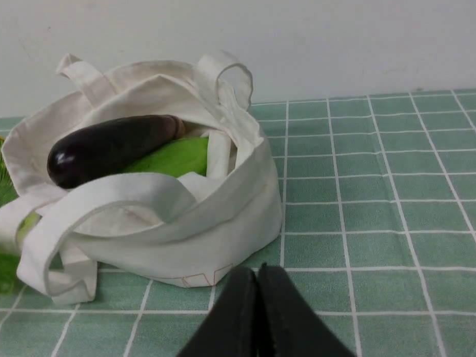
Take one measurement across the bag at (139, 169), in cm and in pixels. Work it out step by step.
Real span ≈ 18.5 cm
Edges: (14, 186), (270, 153)
Span in the image = √((270 − 14)² + (186 − 153)²) = 258 px
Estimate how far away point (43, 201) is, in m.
0.309
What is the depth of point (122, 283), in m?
0.349
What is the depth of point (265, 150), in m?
0.326
